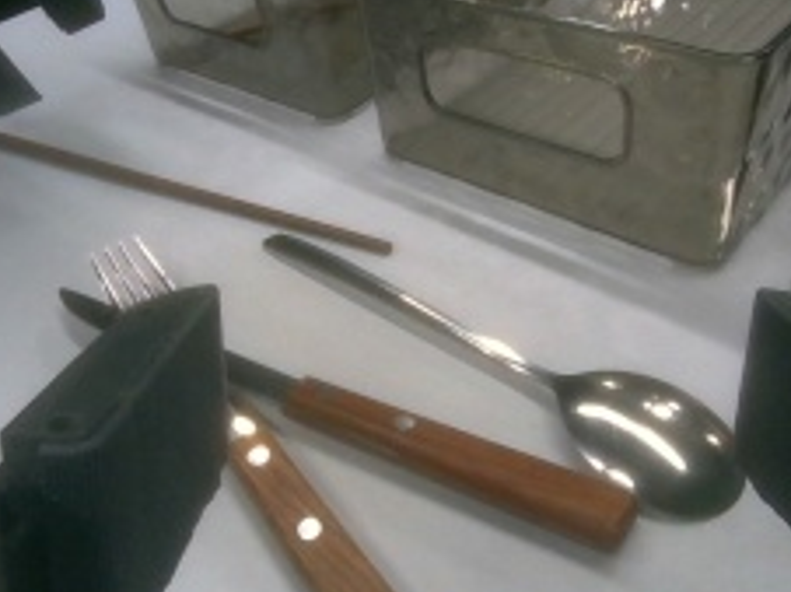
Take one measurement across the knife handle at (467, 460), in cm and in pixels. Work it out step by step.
Real span ~ 9.6 cm
Endpoints: (290, 389), (628, 525)
Span in the image = sqrt((628 - 290)**2 + (525 - 389)**2) = 364 px
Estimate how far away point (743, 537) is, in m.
0.182
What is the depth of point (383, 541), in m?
0.193
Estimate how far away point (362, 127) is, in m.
0.347
